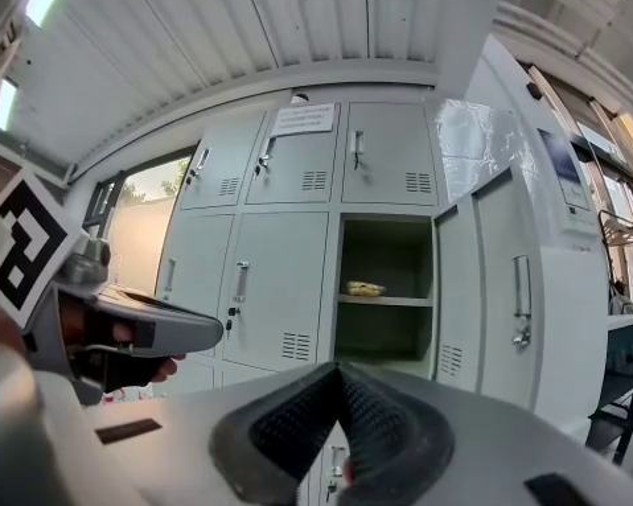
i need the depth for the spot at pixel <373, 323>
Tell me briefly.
Close to 78.9 cm.
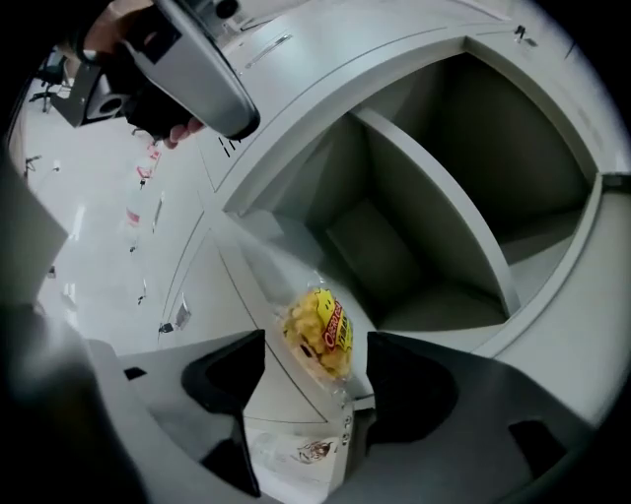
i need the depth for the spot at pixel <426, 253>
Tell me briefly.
Close to 32.9 cm.
